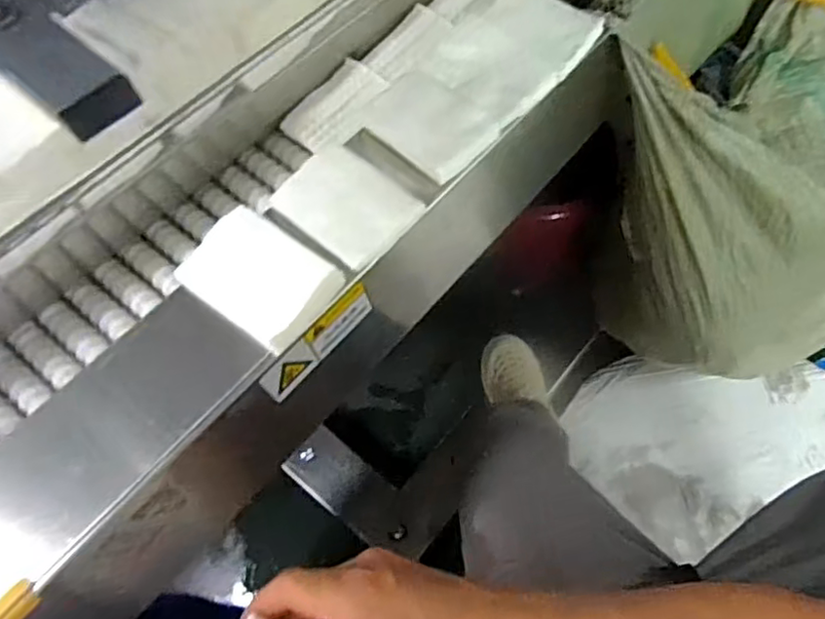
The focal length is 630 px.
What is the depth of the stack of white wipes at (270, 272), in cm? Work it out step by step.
Endpoints: (202, 238), (315, 320)
Actual span ≈ 10.1 cm
Span in the image = sqrt((315 - 202)^2 + (320 - 238)^2) = 140 px
Distance from the camera = focal length * actual span / span in the image = 630 * 10.1 / 140 = 45.5 cm
